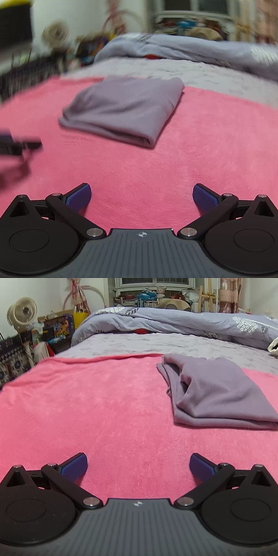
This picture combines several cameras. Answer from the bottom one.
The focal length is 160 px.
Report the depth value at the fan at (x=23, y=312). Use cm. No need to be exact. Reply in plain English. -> The fan at (x=23, y=312) has a depth from the camera of 81 cm.
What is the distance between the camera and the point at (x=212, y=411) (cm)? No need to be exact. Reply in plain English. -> The point at (x=212, y=411) has a depth from the camera of 20 cm.
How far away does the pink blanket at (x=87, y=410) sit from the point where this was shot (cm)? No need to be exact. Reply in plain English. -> Measured from the camera, the pink blanket at (x=87, y=410) is 23 cm away.
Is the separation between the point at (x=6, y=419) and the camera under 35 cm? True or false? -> true
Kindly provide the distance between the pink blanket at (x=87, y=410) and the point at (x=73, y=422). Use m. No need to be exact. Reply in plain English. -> The segment joining the pink blanket at (x=87, y=410) and the point at (x=73, y=422) has a length of 0.03 m.
